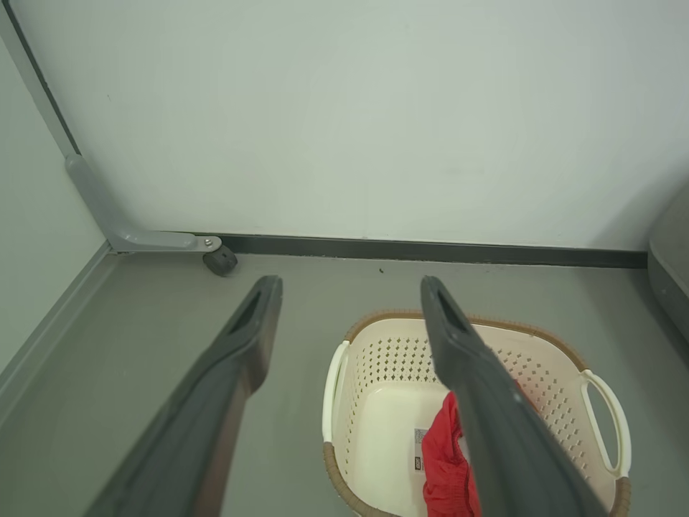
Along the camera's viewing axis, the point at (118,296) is 647 millimeters out.
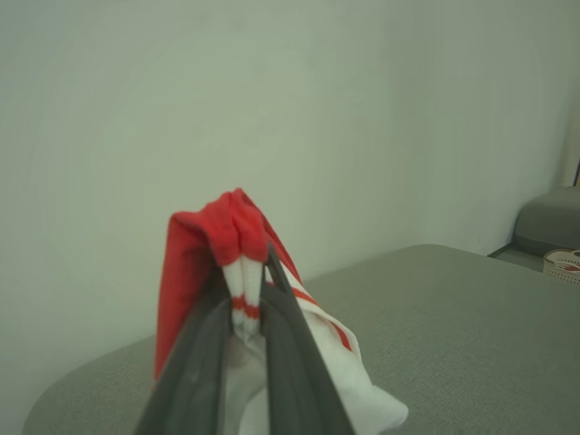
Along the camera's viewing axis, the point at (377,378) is 388 millimeters out.
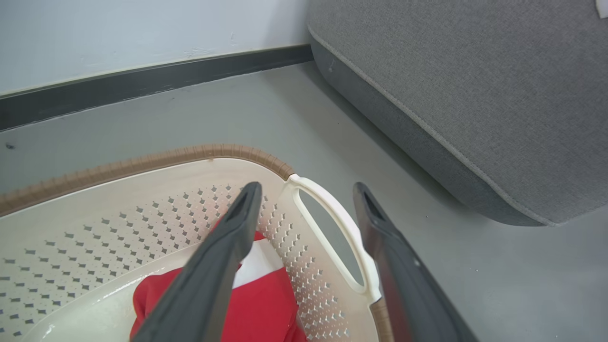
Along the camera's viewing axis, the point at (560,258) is 446 millimeters out.
